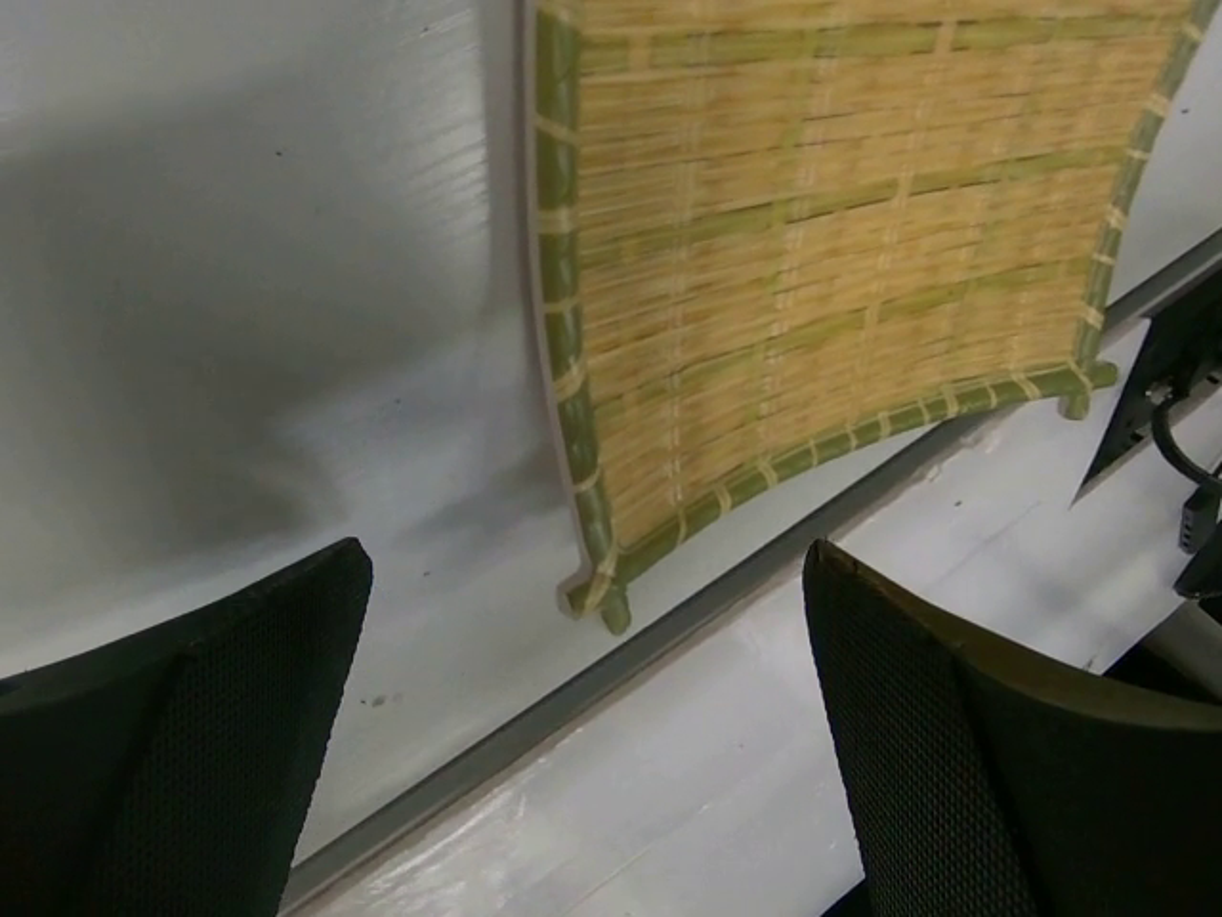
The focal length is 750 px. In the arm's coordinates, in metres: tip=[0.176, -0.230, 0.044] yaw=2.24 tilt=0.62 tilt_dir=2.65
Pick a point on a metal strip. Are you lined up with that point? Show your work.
Metal strip: pixel (732, 591)
Going straight down, the gripper lands at: (508, 467)
Offset right in the picture ≈ 0.078 m
Offset up in the picture ≈ -0.085 m
Picture right, in the arm's axes = (cos(yaw), sin(yaw)) = (cos(2.24), sin(2.24)) = (-0.620, 0.784)
Picture up, in the arm's axes = (-sin(yaw), cos(yaw)) = (-0.784, -0.620)
Move = offset right × picture right + offset up × picture up = 0.078 × (-0.620, 0.784) + (-0.085) × (-0.784, -0.620) = (0.018, 0.114) m
New position = tip + move = (0.176, -0.230) + (0.018, 0.114) = (0.194, -0.116) m
Length of the move = √(0.018² + 0.114²) = 0.115 m
Lined up (within 0.02 m)? 0.115 ≥ 0.02, so no
